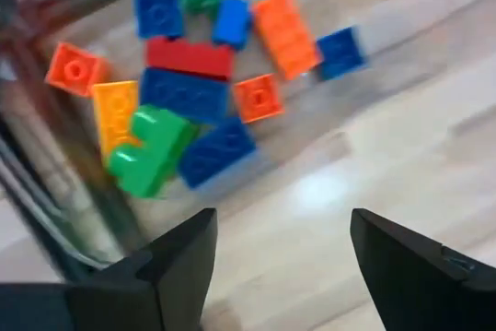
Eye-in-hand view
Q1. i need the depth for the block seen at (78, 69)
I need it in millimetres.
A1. 229 millimetres

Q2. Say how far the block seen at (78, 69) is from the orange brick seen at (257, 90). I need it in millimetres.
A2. 140 millimetres

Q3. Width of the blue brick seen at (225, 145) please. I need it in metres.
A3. 0.031 metres

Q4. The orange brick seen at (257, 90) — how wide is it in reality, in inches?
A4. 1.3 inches

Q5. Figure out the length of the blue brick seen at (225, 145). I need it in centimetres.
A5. 6.5 centimetres

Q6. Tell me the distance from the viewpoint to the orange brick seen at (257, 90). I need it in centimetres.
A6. 24.2 centimetres

